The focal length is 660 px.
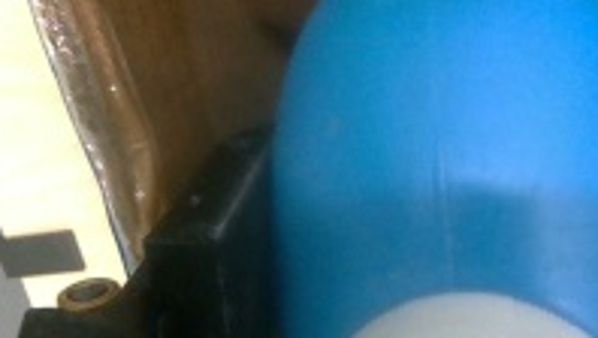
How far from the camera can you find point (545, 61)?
0.248 feet

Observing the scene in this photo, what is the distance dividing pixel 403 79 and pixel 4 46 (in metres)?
0.27

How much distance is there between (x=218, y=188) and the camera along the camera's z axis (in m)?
0.08

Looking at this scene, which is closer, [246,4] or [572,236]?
[572,236]

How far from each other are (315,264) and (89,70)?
0.04 m

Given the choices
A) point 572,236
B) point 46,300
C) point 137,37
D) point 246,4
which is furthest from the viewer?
point 46,300

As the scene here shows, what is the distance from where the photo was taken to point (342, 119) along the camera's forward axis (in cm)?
8.1

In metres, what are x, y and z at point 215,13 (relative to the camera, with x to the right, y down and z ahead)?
(-0.014, -0.026, 0.114)

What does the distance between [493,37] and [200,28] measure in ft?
0.17

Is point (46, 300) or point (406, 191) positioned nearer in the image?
point (406, 191)

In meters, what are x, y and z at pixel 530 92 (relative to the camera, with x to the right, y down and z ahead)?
(0.027, -0.009, 0.074)

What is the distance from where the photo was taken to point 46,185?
1.075 feet

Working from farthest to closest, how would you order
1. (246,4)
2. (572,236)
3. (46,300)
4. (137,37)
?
(46,300)
(246,4)
(137,37)
(572,236)

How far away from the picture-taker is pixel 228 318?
7.5 centimetres

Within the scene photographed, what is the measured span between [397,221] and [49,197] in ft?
0.93

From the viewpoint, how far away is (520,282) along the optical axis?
0.07 m

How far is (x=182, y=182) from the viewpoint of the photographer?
0.08 meters

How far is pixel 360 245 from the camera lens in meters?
0.08

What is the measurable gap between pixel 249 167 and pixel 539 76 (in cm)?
3.8

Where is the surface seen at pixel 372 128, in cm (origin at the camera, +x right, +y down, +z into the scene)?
(0.9, -0.5, 7.8)

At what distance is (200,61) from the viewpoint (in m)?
0.10

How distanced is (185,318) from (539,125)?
0.04m

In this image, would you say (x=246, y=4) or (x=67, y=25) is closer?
(x=67, y=25)
